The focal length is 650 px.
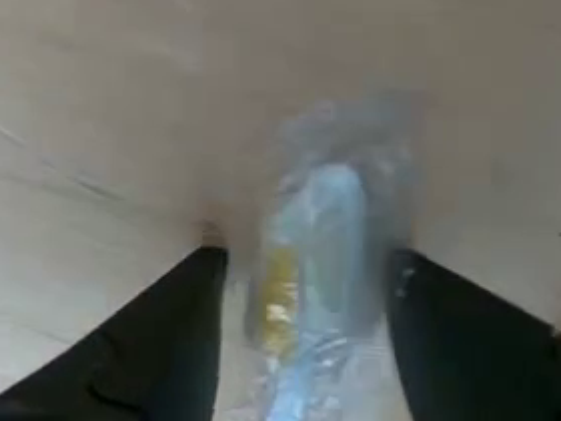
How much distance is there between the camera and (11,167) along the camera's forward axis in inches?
3.56

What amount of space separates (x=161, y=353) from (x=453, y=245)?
0.054 metres

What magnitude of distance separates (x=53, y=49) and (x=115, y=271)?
0.038 meters

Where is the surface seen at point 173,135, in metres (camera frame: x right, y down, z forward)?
(-0.015, -0.011, 0.090)

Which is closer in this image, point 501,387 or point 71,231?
point 501,387

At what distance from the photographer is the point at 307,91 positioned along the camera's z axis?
0.087m

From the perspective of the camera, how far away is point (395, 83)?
88 millimetres

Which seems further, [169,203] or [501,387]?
[169,203]

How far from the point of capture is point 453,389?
8.2cm

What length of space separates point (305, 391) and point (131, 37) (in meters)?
0.069

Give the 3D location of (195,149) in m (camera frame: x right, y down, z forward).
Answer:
(-0.012, -0.009, 0.092)

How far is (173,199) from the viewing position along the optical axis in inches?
3.80

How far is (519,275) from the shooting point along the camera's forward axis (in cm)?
11.0

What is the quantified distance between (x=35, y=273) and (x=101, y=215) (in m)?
0.017

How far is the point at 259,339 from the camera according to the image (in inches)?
4.37

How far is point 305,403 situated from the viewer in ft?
0.388

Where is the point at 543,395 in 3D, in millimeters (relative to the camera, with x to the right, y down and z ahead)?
(25, 18, 65)

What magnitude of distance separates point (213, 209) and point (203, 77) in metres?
0.022

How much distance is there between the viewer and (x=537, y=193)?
100 mm

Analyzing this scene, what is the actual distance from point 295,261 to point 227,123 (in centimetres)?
2.6
